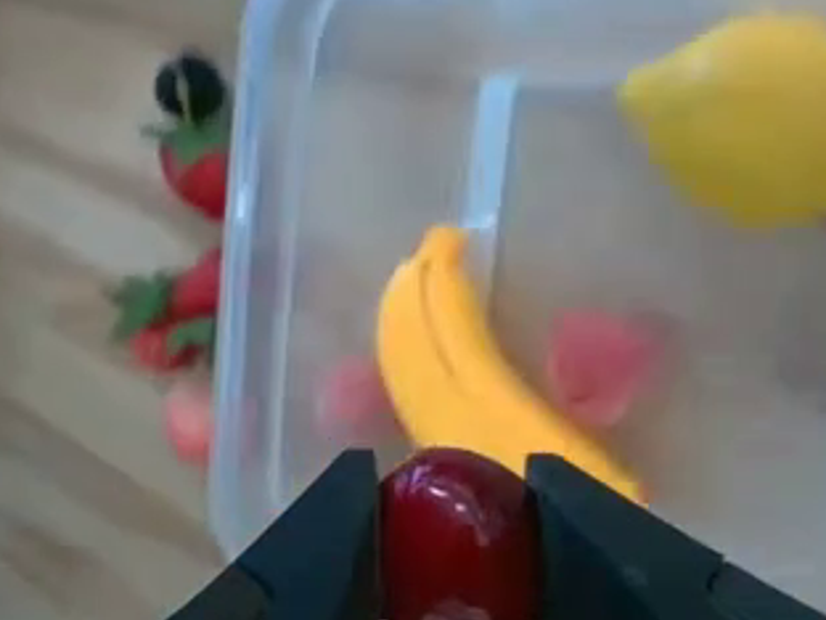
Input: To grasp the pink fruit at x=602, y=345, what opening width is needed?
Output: 2.9 centimetres
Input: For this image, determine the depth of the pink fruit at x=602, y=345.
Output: 23.0 centimetres
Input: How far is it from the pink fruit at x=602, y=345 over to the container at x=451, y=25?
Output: 10.5 centimetres
